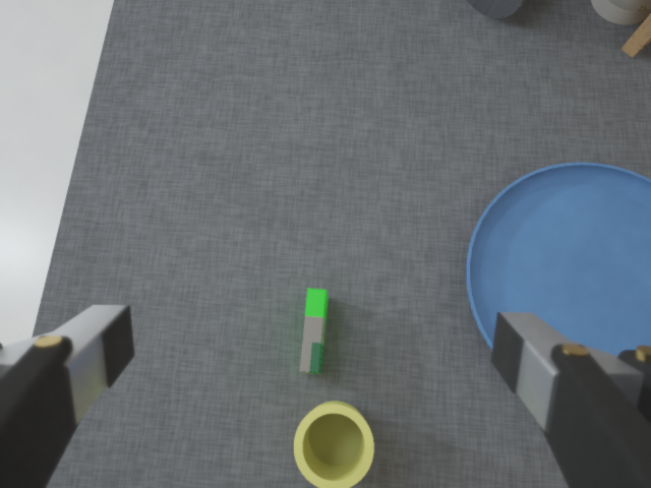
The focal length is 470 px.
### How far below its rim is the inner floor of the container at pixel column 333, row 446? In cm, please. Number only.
4.7

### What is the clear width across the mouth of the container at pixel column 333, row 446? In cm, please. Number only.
3.5

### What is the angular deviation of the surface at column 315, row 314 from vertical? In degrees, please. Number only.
90

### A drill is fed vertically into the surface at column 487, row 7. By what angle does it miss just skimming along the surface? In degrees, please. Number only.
0

